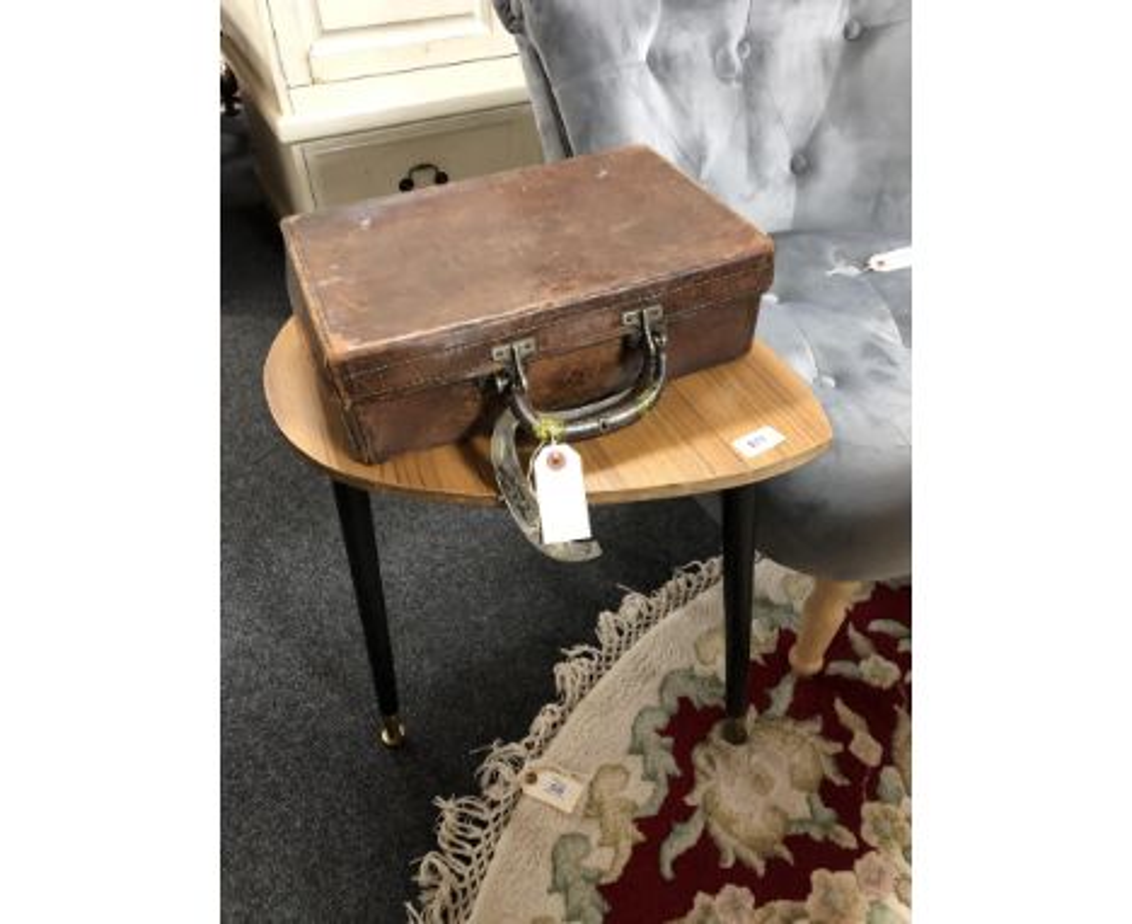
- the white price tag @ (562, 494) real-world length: 67 mm
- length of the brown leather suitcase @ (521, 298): 340 mm
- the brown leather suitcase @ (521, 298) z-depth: 879 mm
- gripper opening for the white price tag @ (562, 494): 32 mm
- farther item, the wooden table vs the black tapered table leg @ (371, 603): the black tapered table leg
